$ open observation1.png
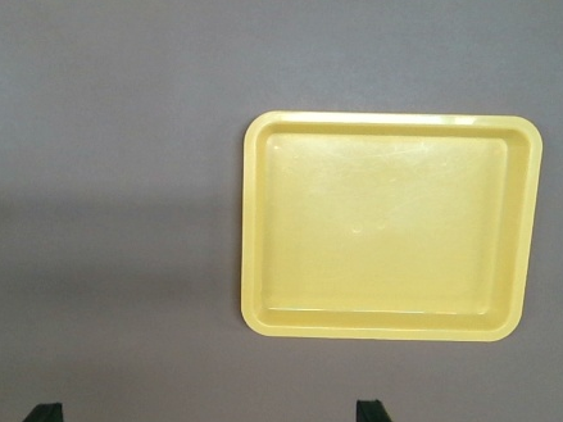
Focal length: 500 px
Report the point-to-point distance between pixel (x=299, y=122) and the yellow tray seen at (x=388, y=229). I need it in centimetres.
16.8 centimeters
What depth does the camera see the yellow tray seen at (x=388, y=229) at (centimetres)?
60.7 centimeters
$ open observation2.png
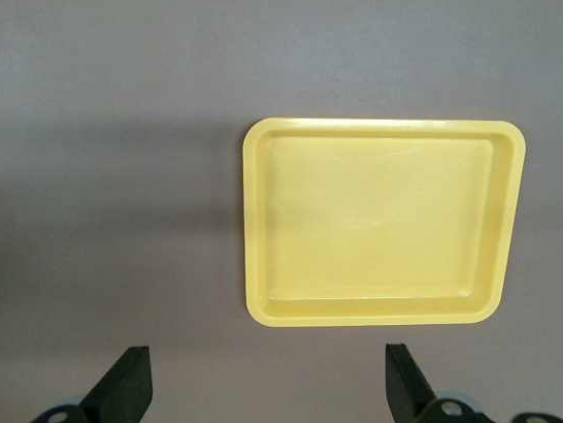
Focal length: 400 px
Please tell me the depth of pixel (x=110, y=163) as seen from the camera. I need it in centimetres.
48.1 centimeters
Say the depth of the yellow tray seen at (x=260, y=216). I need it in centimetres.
49.1 centimeters
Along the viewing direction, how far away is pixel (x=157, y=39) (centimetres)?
44.4 centimeters
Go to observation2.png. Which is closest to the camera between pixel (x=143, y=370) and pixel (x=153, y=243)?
Pixel (x=143, y=370)
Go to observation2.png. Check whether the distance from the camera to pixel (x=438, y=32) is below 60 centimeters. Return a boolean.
True
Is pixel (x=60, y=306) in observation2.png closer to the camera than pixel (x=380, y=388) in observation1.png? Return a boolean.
True
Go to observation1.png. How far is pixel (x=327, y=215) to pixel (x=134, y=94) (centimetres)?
26.8 centimeters
